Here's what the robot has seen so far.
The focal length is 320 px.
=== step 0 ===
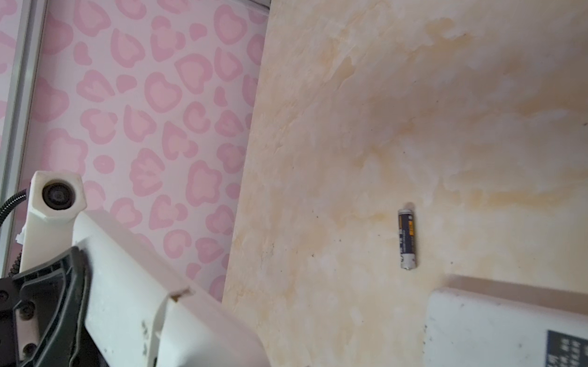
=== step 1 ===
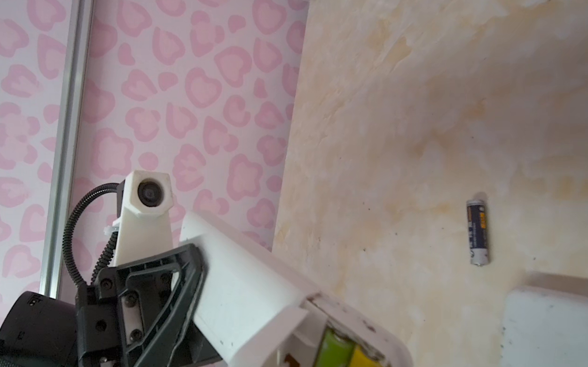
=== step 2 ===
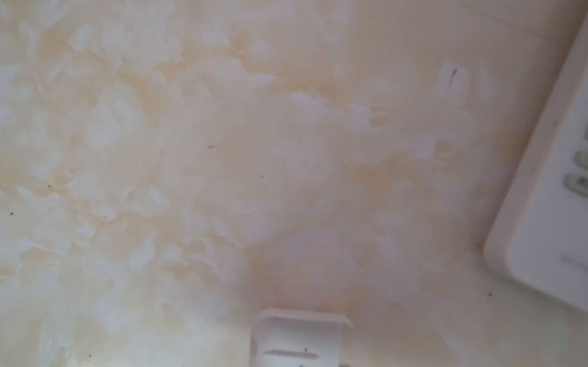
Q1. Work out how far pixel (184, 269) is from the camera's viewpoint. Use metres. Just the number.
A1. 0.126

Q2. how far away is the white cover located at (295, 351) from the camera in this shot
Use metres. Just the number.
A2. 0.129

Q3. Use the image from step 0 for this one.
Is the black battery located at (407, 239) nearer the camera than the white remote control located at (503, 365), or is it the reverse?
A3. white remote control

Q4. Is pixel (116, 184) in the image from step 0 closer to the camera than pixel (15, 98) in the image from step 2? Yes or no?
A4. no

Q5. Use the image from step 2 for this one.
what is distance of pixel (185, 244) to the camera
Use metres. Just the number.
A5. 0.127

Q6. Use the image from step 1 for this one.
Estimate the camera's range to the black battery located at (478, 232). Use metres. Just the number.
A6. 0.241

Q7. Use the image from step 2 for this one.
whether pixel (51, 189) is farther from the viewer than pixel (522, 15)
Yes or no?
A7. no

